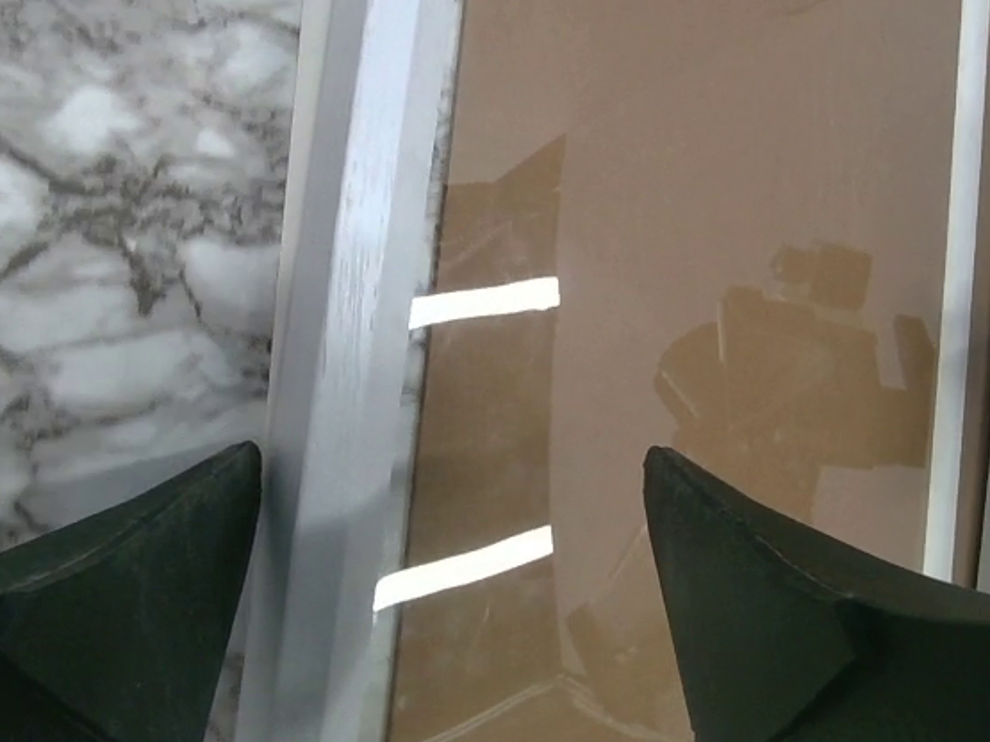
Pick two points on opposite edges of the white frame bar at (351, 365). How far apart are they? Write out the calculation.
Actual size ≈ 3.0 cm
Opposite edges: (274, 358), (402, 371)
Size in pixels = √((402 - 274)² + (371 - 358)²) = 129 px
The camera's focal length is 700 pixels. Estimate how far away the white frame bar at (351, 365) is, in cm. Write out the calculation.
Depth = focal length × actual size / size in pixels = 700 × 3.0 / 129 = 16.3 cm
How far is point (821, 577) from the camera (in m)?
0.079
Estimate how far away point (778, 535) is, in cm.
9.4
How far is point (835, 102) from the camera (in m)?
0.254
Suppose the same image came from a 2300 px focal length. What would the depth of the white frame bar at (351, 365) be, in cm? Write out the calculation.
Depth = focal length × actual size / size in pixels = 2300 × 3.0 / 129 = 53.5 cm
